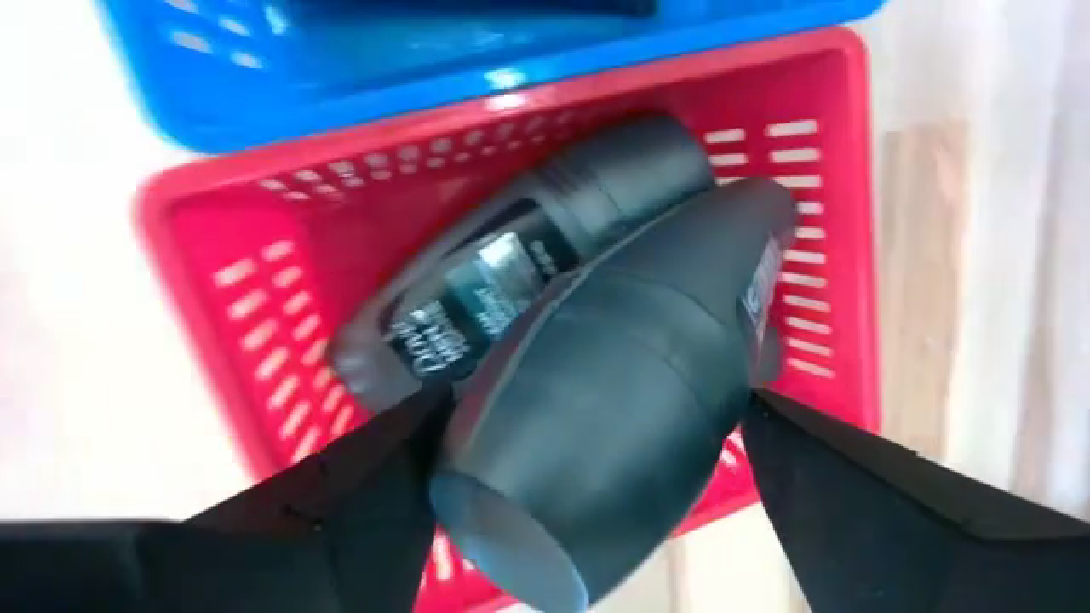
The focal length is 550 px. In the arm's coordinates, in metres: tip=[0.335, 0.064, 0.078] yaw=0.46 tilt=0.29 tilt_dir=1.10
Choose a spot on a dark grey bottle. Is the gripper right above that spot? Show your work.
Dark grey bottle: at (596, 424)
Going straight down, the gripper lands at: (600, 408)
Error right in the picture ≈ -0.010 m
Error up in the picture ≈ 0.008 m (measured in the arm's xy plane; from this camera angle, the point appears below the landing spot)
Picture right, in the arm's axes = (cos(yaw), sin(yaw)) = (cos(0.46), sin(0.46)) = (0.896, 0.444)
Picture up, in the arm's axes = (-sin(yaw), cos(yaw)) = (-0.444, 0.896)
Move = error right × picture right + error up × picture up = -0.010 × (0.896, 0.444) + 0.008 × (-0.444, 0.896) = (-0.013, 0.003) m
New position = tip + move = (0.335, 0.064) + (-0.013, 0.003) = (0.322, 0.067) m
Distance to move = √((-0.013)² + 0.003²) = 0.013 m
Lined up (within 0.02 m)? 0.013 < 0.02, so yes
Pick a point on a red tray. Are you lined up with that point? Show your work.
Red tray: at (239, 324)
Going straight down, the gripper lands at: (600, 408)
Error right in the picture ≈ -0.072 m
Error up in the picture ≈ 0.014 m
Picture right, in the arm's axes = (cos(yaw), sin(yaw)) = (cos(0.46), sin(0.46)) = (0.896, 0.444)
Picture up, in the arm's axes = (-sin(yaw), cos(yaw)) = (-0.444, 0.896)
Move = error right × picture right + error up × picture up = -0.072 × (0.896, 0.444) + 0.014 × (-0.444, 0.896) = (-0.071, -0.019) m
New position = tip + move = (0.335, 0.064) + (-0.071, -0.019) = (0.264, 0.045) m
Distance to move = √((-0.071)² + (-0.019)²) = 0.073 m
Lined up (within 0.02 m)? 0.073 ≥ 0.02, so no
